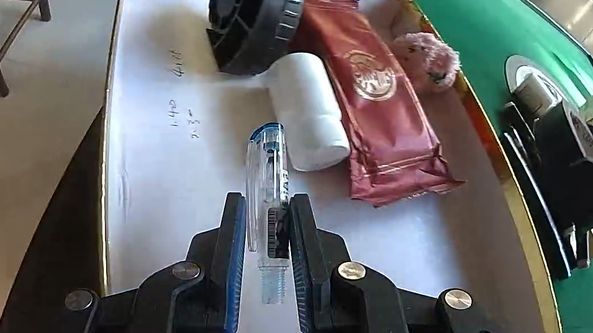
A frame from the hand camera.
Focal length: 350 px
Distance between the red pouch @ x=374, y=98 and the white bottle @ x=308, y=109 please
Measure in m.
~0.048 m
How far should the jaws open to grab the white bottle (m)?
~0.031 m
Which of the pink fluffy ball and the red pouch is at the greater distance from the camera?
the pink fluffy ball
What is the real-world size of the white bottle at its longest (m)?
~0.063 m
How far away from the viewer does the white bottle sit (m)?
~0.171 m
